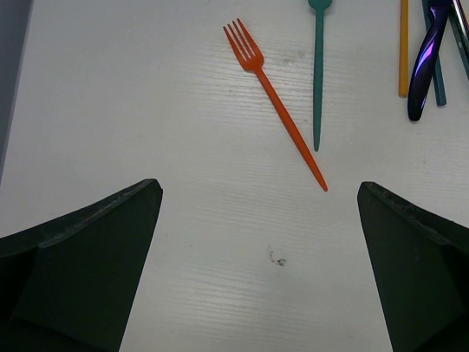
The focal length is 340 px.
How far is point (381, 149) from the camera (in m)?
0.30
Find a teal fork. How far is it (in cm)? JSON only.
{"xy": [318, 57], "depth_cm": 31.4}
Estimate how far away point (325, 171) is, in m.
0.31
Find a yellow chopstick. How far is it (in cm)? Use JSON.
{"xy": [403, 14], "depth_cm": 31.3}
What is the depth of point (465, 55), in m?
0.30
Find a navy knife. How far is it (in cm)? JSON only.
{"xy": [438, 22], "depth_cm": 29.8}
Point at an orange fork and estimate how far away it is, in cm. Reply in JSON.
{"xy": [273, 101], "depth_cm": 31.2}
